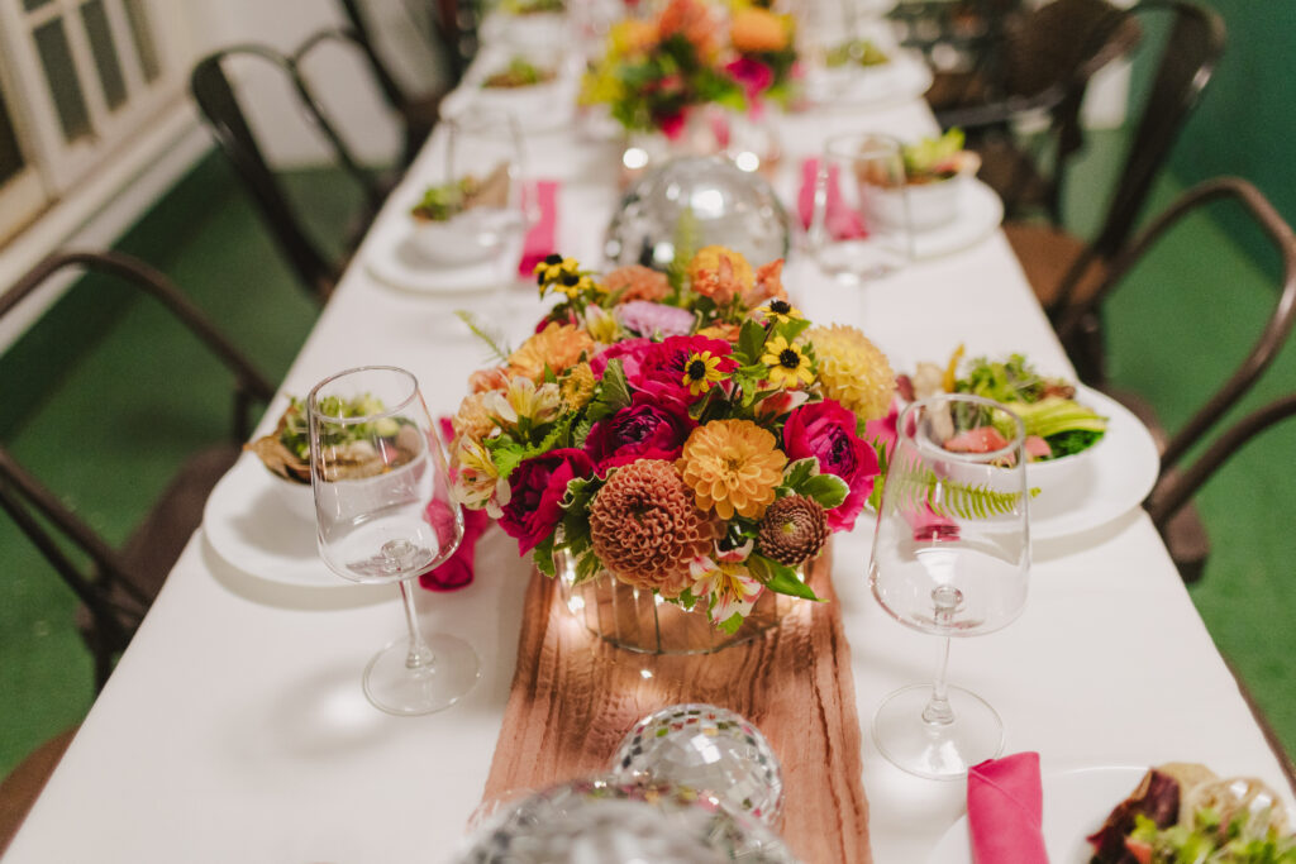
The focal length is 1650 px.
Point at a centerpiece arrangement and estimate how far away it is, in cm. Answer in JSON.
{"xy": [677, 433], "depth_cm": 105.9}
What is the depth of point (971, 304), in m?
1.55
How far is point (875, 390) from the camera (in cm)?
111.9
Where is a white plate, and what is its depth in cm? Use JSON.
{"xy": [424, 271], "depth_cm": 166.2}
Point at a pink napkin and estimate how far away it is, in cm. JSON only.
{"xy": [542, 225], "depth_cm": 174.0}
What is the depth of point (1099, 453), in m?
1.27
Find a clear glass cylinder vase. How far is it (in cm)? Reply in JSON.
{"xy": [656, 616], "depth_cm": 111.2}
